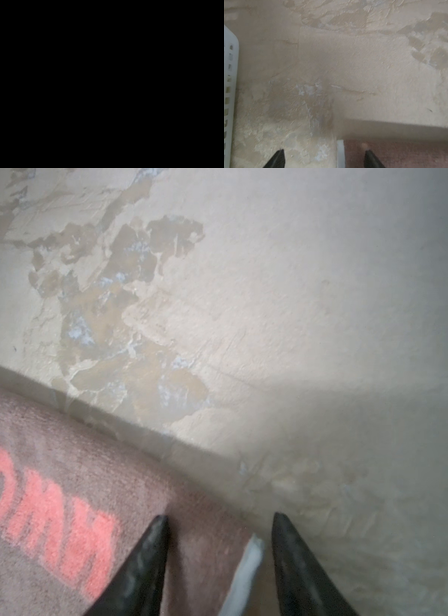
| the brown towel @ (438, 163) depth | 11 cm |
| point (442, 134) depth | 13 cm |
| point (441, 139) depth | 13 cm |
